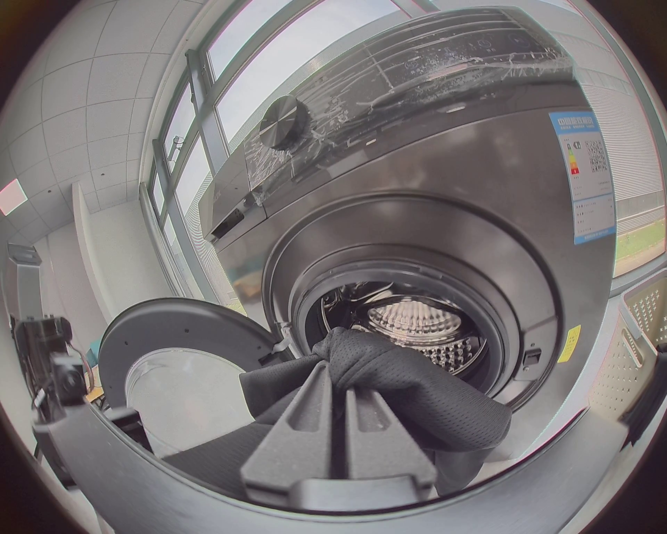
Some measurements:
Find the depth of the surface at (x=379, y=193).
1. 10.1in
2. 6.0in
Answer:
2.
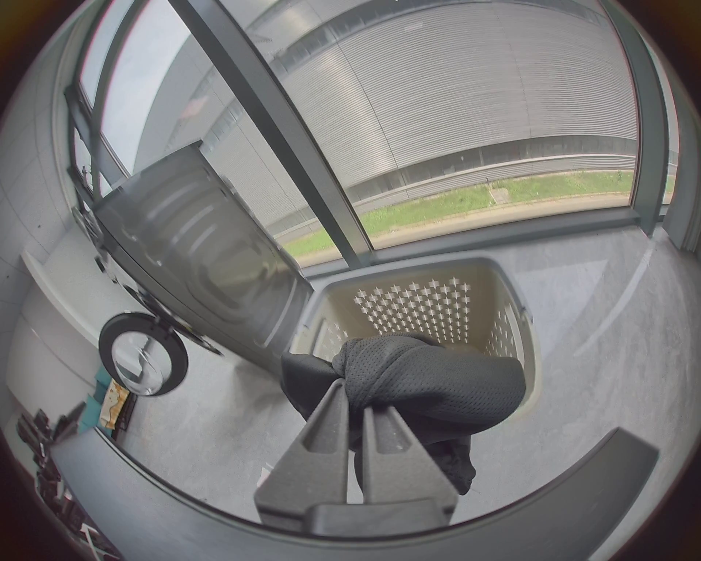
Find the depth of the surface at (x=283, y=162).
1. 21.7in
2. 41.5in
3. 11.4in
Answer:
1.
